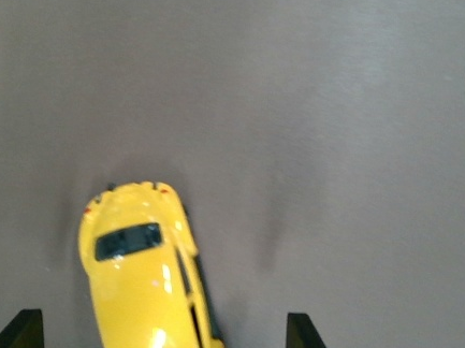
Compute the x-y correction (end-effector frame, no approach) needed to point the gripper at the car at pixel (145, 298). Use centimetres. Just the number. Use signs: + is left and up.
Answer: 0.8, 1.2
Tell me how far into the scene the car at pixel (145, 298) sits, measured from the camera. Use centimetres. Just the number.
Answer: 15.7
